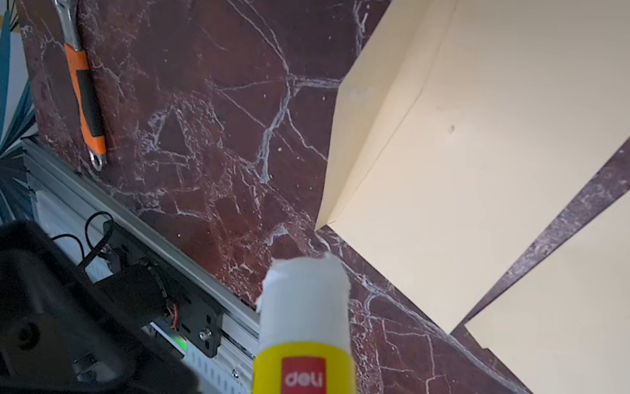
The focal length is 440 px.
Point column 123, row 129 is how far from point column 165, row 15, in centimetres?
13.3 centimeters
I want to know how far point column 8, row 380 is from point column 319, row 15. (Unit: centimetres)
24.8 centimeters
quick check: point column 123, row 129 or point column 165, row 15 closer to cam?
Point column 165, row 15
